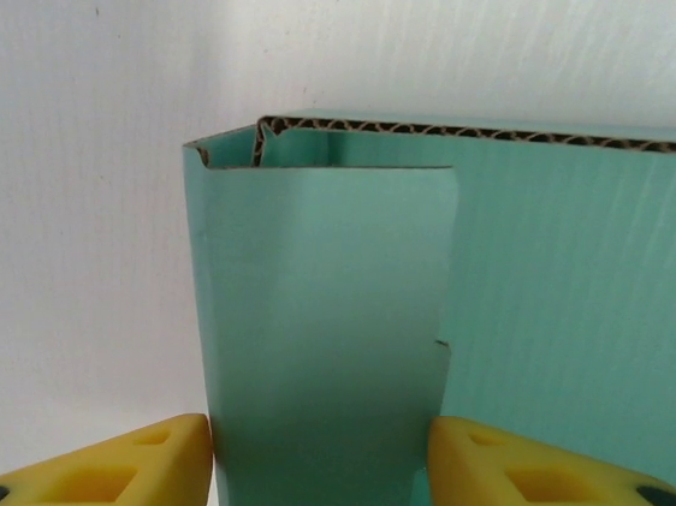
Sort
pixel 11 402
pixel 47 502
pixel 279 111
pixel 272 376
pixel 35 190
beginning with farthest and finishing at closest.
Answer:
pixel 11 402 → pixel 35 190 → pixel 279 111 → pixel 272 376 → pixel 47 502

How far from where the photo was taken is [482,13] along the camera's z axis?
9.7 cm

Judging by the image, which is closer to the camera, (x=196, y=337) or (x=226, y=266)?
(x=226, y=266)

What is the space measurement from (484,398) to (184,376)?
9.0 cm

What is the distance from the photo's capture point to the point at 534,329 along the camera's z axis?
11.8cm

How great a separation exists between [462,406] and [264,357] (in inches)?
2.82

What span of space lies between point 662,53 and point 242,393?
103 millimetres

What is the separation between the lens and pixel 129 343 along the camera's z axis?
146 mm

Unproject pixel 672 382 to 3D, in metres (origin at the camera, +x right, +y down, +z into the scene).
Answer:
(0.081, 0.032, 0.116)

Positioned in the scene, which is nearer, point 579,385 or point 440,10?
point 440,10

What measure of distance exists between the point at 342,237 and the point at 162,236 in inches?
2.93

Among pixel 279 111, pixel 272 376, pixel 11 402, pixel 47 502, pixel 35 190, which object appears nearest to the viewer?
pixel 47 502

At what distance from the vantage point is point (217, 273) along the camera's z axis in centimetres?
7.4

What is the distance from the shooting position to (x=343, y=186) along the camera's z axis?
0.07 meters

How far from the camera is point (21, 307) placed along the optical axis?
0.489ft

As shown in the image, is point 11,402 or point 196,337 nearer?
point 196,337

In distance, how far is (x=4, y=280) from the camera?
0.15m

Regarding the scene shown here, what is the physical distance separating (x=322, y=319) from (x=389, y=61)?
2.36 inches

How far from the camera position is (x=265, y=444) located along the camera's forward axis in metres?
0.09

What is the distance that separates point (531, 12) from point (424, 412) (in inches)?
3.20

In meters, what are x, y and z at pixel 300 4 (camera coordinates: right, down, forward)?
(-0.008, -0.054, 0.103)

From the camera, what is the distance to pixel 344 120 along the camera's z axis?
10.6cm

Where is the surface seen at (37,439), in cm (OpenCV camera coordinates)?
(-11.4, 7.1, 17.1)
